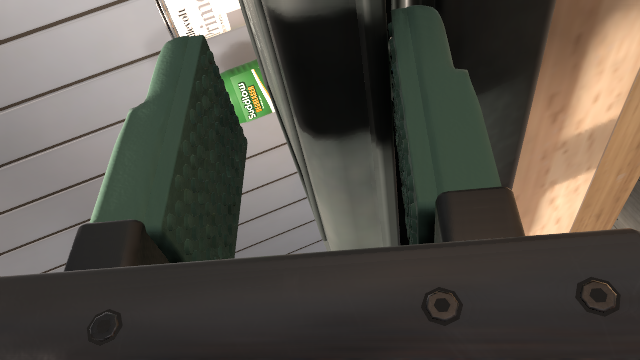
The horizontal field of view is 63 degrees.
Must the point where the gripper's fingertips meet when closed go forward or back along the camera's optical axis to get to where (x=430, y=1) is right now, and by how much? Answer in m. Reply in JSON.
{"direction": "forward", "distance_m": 0.066}

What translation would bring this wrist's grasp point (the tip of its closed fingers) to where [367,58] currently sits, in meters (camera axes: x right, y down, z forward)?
(0.013, -0.003, -0.015)

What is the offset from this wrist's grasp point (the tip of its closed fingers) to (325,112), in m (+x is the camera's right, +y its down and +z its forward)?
(0.004, 0.006, 0.005)

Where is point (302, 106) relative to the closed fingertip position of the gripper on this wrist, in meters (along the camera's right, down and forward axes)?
(-0.002, 0.005, 0.007)

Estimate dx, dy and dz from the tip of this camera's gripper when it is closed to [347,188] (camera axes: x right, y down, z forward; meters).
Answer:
(0.011, 0.026, 0.030)

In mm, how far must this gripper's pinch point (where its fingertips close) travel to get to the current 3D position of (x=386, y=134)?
23

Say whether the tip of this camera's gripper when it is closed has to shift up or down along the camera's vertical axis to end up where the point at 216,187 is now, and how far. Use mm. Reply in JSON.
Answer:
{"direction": "down", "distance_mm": 25}

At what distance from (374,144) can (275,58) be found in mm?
42

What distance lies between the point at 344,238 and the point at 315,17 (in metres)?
0.09

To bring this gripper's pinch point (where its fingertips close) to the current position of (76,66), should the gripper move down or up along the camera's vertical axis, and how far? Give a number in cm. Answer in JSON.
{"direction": "up", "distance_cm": 14.5}

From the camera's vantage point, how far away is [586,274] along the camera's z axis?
6.2cm

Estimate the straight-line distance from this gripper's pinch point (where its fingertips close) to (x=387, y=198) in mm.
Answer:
45

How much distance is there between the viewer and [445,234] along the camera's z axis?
0.07 m

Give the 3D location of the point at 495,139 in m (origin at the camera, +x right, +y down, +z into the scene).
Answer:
(0.055, -0.013, 0.163)

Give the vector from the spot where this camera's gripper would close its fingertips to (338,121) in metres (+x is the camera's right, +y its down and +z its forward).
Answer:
(0.007, 0.008, 0.007)

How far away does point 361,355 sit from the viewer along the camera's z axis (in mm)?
60

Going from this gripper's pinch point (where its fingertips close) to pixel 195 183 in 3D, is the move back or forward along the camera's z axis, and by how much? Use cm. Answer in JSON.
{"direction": "back", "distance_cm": 2.8}

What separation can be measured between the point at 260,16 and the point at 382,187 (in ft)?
0.19

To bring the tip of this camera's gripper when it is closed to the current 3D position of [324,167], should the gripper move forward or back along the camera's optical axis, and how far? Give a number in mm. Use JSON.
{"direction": "forward", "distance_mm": 23}

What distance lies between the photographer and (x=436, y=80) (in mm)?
95
